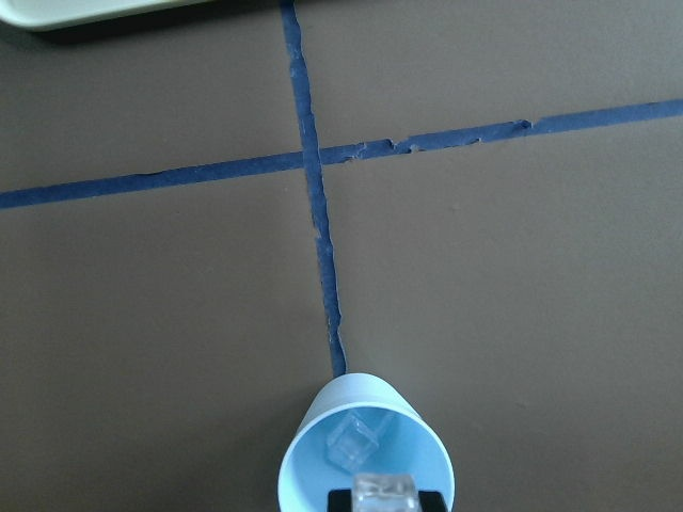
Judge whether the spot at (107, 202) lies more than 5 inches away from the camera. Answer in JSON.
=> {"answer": true}
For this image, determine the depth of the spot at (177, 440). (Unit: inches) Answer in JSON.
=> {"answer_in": 11.8}
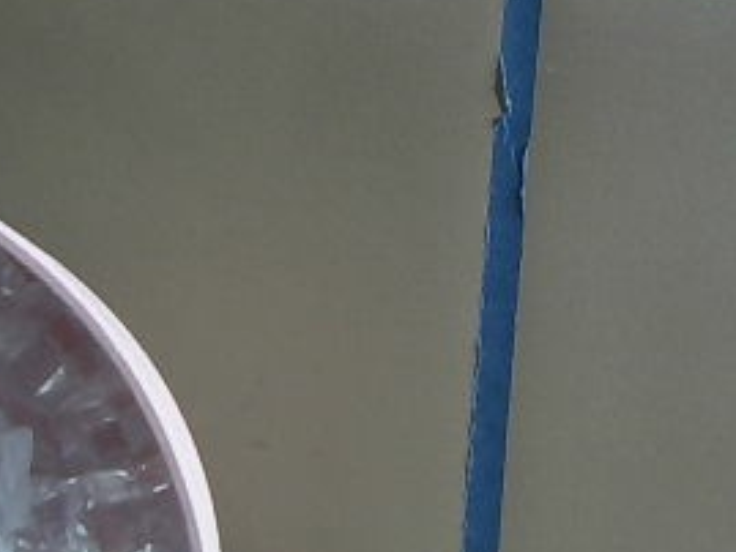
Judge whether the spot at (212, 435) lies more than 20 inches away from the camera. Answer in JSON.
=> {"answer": false}
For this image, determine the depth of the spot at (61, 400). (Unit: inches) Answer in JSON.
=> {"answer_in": 12.2}
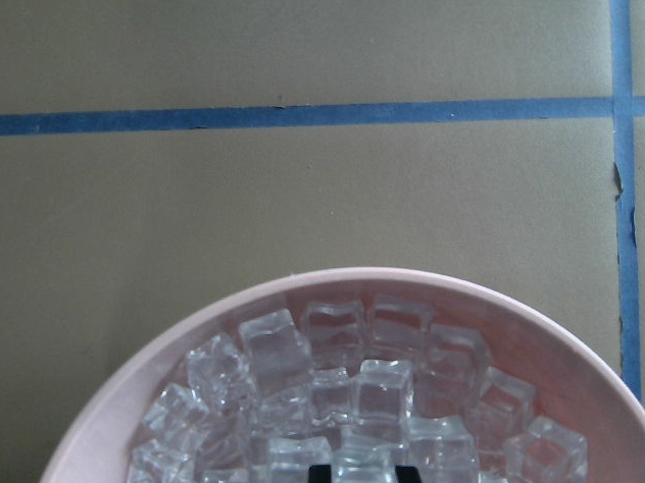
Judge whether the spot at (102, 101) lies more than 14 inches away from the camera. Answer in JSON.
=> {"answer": false}
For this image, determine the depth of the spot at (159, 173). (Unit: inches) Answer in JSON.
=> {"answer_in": 10.2}
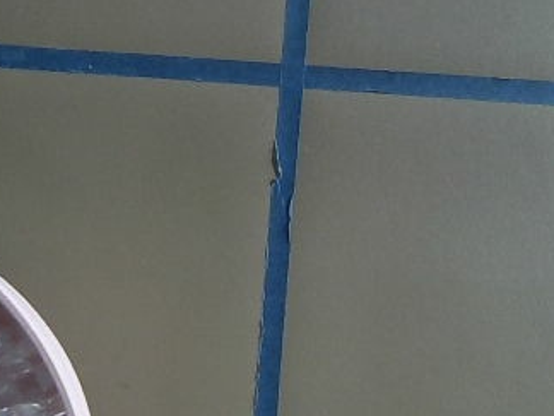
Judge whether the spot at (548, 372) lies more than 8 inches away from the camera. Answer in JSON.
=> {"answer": true}
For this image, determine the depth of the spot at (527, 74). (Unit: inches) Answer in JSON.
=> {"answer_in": 13.7}
